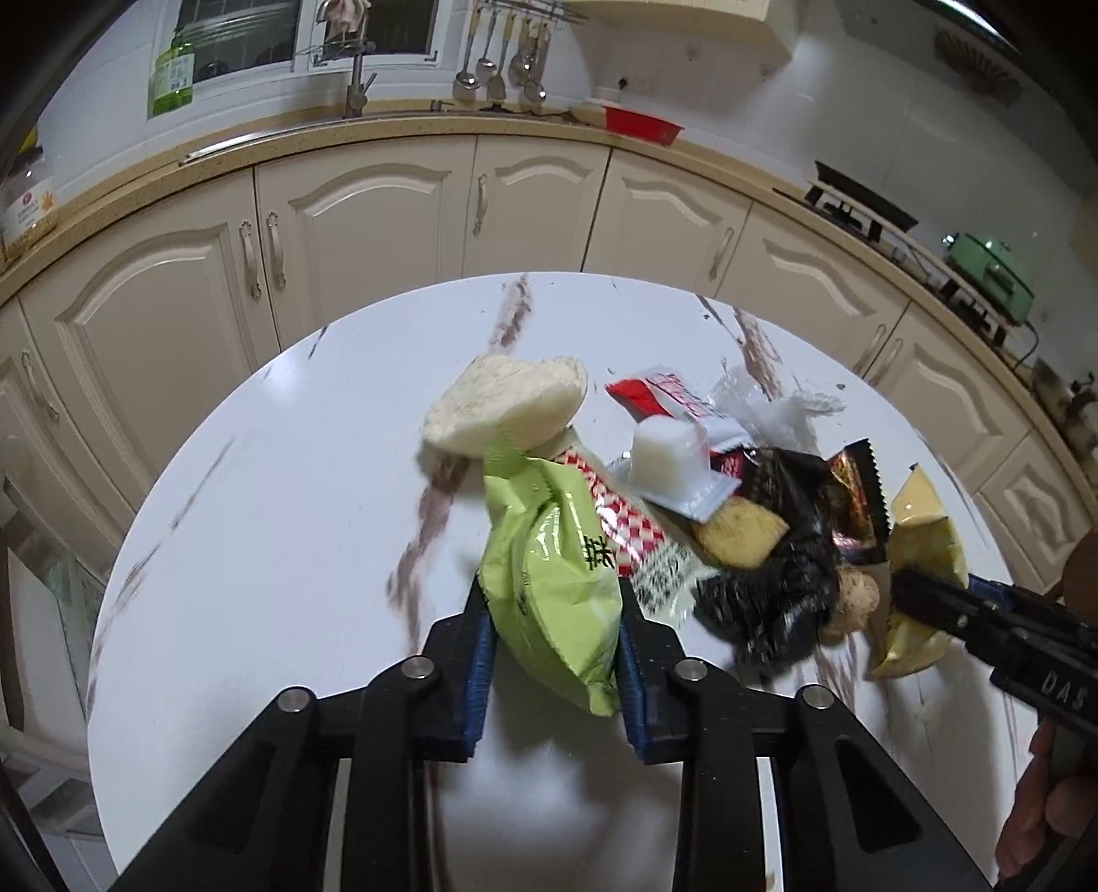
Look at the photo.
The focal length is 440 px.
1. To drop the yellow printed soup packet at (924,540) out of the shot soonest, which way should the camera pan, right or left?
left
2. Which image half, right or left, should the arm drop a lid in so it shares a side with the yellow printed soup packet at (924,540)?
right
